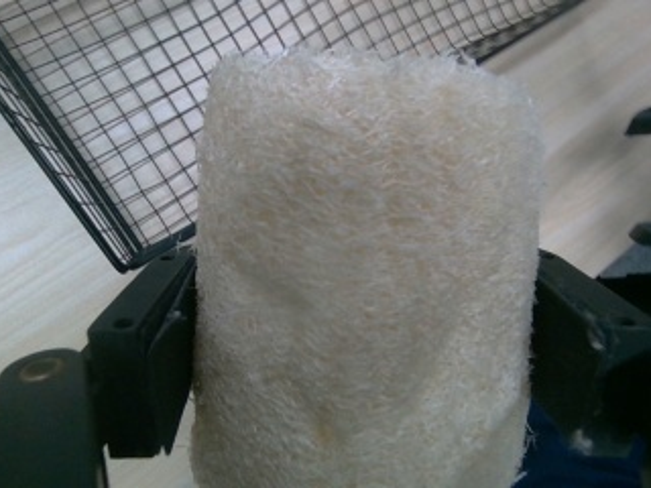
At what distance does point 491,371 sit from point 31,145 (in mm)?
162

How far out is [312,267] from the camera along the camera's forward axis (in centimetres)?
6.7

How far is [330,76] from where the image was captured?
2.52 inches

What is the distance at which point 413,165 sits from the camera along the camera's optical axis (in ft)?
0.215

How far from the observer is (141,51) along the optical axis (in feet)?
0.773

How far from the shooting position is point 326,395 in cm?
6.9

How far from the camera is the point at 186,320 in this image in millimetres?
77

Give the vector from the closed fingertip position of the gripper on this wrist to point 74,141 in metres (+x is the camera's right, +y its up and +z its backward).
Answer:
(-0.137, 0.061, -0.112)

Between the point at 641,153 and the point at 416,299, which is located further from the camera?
the point at 641,153

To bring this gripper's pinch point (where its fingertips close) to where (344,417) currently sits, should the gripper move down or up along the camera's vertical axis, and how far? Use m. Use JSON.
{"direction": "down", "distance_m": 0.020}

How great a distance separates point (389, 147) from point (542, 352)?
1.94 inches

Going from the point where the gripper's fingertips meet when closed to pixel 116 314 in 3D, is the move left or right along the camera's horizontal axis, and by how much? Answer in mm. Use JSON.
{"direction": "left", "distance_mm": 38}

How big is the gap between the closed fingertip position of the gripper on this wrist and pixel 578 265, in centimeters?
31.0

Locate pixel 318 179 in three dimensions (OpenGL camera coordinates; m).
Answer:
(-0.001, 0.009, -0.065)

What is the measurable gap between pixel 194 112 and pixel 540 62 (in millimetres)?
252

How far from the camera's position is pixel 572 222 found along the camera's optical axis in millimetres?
350

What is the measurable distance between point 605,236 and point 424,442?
0.361 m

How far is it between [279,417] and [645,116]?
33.8 cm

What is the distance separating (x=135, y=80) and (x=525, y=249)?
9.00 inches

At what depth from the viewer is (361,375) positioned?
69mm

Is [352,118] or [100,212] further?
[100,212]

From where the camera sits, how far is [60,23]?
0.721 ft

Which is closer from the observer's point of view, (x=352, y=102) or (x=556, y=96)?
(x=352, y=102)

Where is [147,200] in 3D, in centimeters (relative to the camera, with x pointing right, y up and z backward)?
(-9.8, 2.4, -23.8)

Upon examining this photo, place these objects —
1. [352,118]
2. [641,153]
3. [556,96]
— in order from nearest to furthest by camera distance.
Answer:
[352,118] → [556,96] → [641,153]

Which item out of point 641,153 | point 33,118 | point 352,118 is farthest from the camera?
point 641,153

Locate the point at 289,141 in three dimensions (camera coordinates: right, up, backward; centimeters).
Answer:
(-0.5, 1.5, -6.4)
